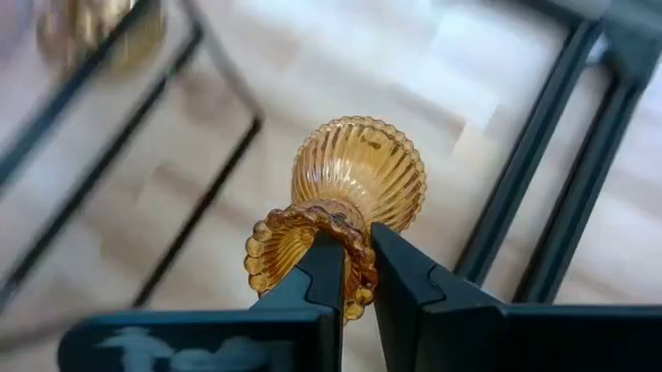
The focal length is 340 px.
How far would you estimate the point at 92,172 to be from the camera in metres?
0.316

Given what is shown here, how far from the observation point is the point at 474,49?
34.0 centimetres

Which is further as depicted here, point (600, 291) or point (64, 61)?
point (64, 61)

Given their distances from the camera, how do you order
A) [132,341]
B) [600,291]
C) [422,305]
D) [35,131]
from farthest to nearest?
[35,131] → [600,291] → [422,305] → [132,341]

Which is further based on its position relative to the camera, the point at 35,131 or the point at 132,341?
the point at 35,131

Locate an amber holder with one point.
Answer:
[352, 196]

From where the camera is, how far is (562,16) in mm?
336

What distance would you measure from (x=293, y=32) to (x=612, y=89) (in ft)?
1.034

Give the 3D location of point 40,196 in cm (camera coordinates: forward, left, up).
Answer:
(31.2, 27.1, -1.1)

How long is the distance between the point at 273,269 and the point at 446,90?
0.932 feet

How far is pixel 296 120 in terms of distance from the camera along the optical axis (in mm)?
326

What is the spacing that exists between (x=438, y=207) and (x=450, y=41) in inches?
6.79

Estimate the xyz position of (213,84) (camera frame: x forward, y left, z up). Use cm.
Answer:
(33.5, 11.6, 10.1)

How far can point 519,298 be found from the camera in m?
0.280

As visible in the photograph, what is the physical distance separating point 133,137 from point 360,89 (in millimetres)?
225

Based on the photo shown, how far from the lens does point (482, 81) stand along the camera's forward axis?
0.332 m

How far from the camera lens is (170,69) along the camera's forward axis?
339 millimetres

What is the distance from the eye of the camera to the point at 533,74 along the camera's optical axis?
0.333 m
